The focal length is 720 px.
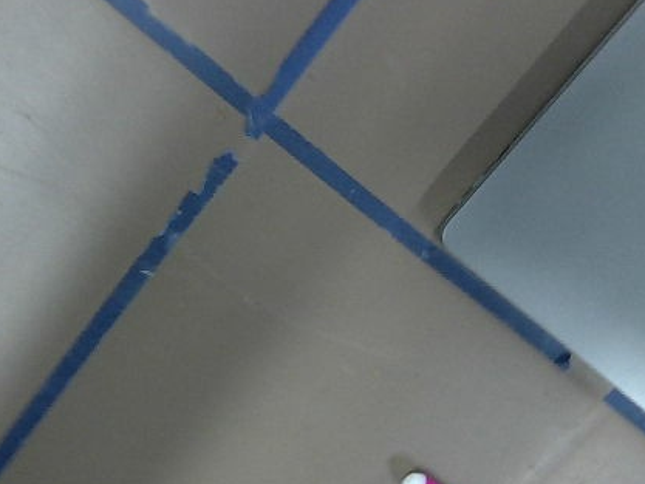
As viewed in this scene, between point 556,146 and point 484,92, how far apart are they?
42mm

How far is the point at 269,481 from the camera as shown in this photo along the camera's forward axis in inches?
14.89

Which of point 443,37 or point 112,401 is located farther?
point 112,401

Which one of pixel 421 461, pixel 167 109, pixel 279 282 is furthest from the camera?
pixel 421 461

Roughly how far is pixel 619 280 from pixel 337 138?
159 millimetres

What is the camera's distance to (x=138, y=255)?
33.6 cm

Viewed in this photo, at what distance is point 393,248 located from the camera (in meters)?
0.353

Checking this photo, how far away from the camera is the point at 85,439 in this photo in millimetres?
358

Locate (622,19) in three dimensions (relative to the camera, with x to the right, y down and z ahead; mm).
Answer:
(135, -100, 335)

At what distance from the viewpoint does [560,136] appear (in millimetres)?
341

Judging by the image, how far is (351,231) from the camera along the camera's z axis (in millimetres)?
348

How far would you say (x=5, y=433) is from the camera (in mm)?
350

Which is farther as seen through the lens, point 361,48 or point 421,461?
point 421,461

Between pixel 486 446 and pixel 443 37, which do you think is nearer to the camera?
pixel 443 37

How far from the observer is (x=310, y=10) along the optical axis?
0.318 m

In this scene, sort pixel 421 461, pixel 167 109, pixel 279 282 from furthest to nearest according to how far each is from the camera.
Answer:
pixel 421 461
pixel 279 282
pixel 167 109

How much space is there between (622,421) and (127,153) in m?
0.297

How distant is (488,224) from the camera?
34.8 centimetres

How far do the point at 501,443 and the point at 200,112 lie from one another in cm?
23.7

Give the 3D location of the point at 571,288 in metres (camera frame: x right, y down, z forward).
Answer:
(0.124, 0.023, 0.362)

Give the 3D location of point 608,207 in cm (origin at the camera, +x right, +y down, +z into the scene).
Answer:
(13.8, -1.6, 35.3)

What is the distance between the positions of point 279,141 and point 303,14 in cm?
5.6

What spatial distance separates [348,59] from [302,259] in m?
0.095
